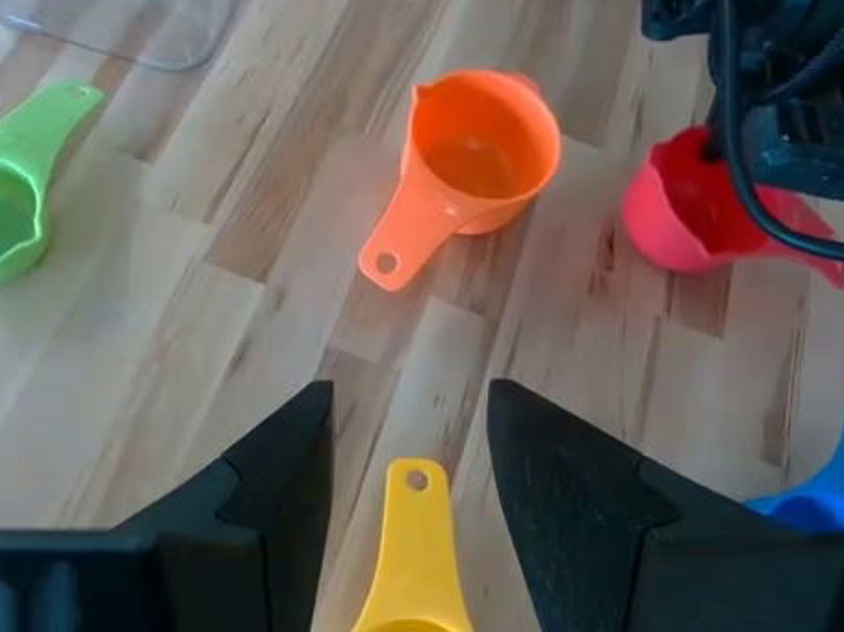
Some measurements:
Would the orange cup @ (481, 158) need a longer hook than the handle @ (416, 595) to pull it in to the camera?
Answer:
yes
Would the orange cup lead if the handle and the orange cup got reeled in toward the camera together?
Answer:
no
